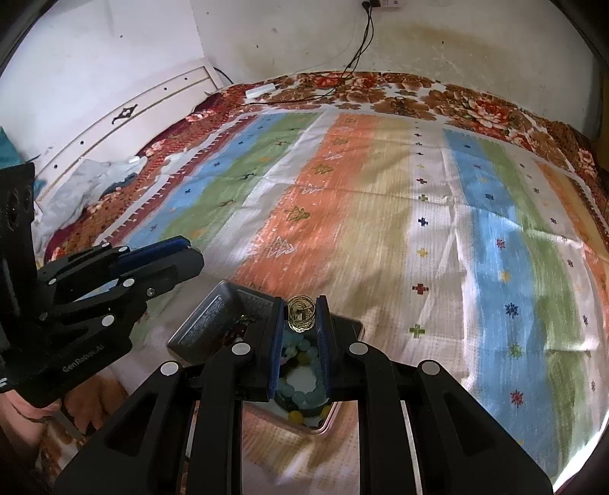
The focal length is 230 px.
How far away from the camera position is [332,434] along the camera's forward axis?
15.3 cm

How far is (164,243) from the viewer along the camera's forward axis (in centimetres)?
13.6

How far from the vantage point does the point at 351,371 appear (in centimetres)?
7.2

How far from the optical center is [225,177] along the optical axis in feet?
1.560

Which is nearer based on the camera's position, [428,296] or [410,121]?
[428,296]

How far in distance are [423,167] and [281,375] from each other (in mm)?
442

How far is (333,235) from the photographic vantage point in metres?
0.326

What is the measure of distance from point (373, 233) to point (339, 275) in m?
0.086

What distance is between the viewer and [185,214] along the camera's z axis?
406 mm

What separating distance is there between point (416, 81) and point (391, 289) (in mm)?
927

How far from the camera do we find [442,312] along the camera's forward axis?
21.7cm

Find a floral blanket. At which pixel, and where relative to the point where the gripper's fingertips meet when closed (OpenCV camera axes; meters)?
[457, 99], offset (0.592, -0.615, 0.487)

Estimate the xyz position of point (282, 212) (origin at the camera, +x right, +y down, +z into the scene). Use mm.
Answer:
(-33, -60, 371)

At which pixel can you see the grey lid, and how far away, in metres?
(208, 324), 0.203 metres

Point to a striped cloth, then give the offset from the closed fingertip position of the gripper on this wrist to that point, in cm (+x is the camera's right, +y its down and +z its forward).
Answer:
(381, 198), offset (12.5, -12.0, 23.1)

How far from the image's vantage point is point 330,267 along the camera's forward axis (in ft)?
0.952

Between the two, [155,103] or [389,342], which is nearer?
[389,342]

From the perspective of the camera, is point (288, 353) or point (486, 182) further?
point (486, 182)

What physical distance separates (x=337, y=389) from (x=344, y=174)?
0.405m

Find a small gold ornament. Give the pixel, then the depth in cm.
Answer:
(301, 314), 12.3 cm

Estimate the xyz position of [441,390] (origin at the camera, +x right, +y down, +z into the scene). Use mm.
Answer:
(43, 44, 54)
